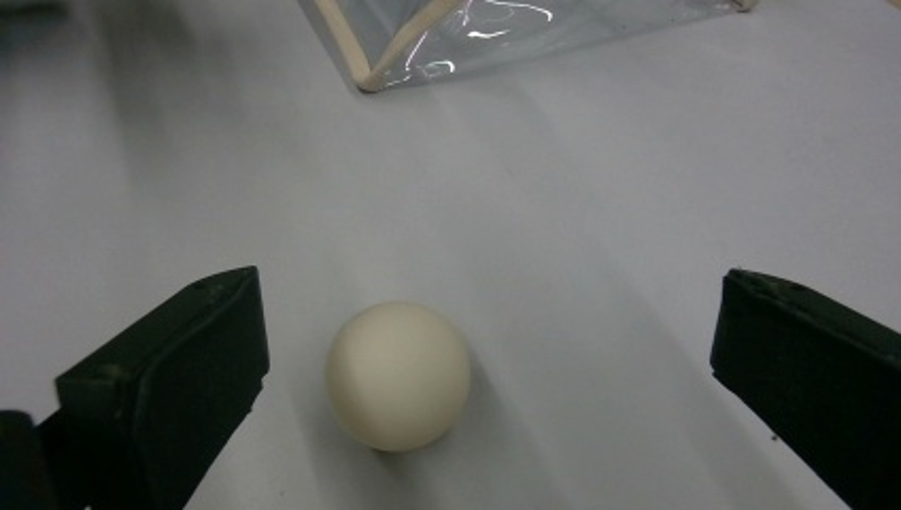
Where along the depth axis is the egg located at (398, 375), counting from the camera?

11.4 centimeters.

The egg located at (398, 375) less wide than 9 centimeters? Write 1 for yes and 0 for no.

1

